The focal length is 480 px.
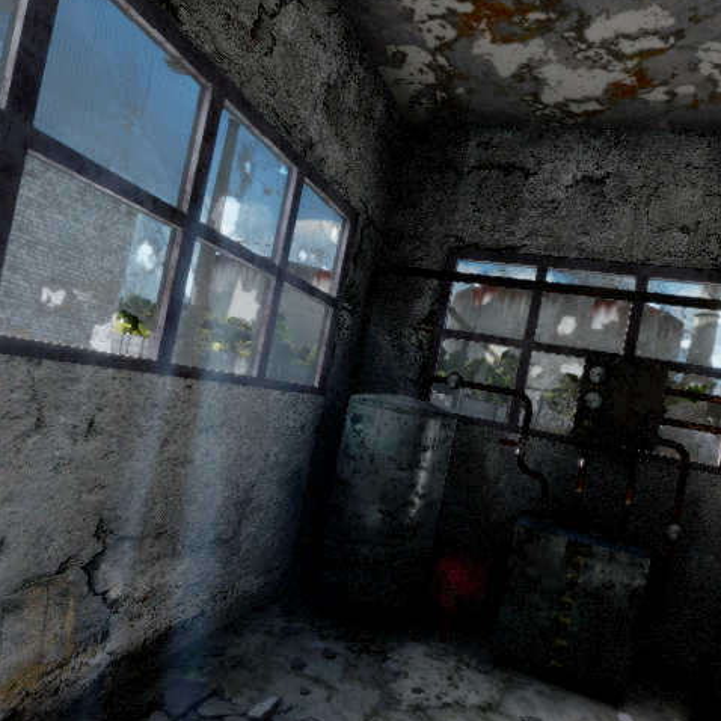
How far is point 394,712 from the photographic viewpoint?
4.14 metres

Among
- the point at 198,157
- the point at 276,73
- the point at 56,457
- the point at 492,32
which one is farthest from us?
the point at 492,32

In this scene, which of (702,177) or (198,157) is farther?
(702,177)

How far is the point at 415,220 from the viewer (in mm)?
7409

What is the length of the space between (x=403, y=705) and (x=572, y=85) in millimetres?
7061

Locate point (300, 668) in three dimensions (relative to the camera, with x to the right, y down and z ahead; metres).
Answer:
(-0.56, 3.01, 4.60)

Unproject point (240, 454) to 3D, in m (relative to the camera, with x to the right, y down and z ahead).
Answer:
(-1.21, 0.99, 5.09)

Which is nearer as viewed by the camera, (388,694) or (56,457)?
(56,457)

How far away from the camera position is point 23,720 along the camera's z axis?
11.1ft

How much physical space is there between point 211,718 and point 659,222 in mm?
7214

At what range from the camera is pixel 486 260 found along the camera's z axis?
6922 mm

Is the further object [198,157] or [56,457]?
[198,157]

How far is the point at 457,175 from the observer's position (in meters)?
7.23

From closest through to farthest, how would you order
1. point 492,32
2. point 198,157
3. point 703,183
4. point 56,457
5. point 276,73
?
point 56,457, point 198,157, point 276,73, point 492,32, point 703,183

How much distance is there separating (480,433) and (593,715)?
11.1 ft

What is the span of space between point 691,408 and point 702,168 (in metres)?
36.6

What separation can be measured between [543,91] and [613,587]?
5.96m

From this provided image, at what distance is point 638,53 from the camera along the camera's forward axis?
5.11m

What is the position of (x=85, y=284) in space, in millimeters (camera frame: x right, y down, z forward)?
(-15305, -4162, 29363)

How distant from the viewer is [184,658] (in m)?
4.52

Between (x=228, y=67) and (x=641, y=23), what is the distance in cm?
402

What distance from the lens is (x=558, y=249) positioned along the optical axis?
255 inches

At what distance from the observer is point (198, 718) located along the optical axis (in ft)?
12.4
